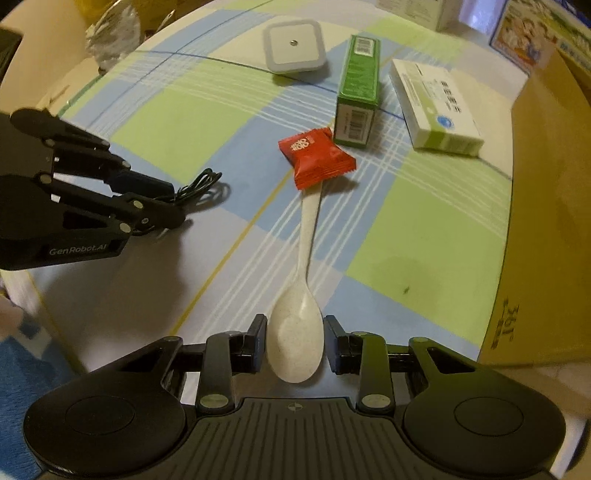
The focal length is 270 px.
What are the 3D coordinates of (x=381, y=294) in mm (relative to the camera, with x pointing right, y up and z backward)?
(58, -25, -179)

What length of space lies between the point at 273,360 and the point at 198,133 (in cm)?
21.7

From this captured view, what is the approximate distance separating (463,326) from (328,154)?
16.0cm

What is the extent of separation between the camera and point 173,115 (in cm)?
25.3

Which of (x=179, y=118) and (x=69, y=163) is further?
(x=179, y=118)

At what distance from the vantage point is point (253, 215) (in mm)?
204

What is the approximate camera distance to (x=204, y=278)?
187mm

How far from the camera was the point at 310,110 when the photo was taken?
24.4cm

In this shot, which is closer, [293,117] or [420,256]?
[420,256]

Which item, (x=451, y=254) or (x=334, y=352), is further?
(x=451, y=254)

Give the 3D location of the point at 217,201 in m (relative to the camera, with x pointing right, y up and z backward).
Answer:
(-0.060, 0.043, -0.209)

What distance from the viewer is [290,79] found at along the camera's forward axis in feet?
0.868

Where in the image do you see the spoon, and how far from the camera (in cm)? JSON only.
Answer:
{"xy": [299, 310], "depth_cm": 15.2}

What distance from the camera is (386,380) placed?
0.066 metres

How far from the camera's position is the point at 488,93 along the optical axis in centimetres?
25.7

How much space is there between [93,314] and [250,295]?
0.449 ft

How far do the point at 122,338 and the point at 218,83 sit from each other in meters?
0.283

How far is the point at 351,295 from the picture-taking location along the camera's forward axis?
18.0cm
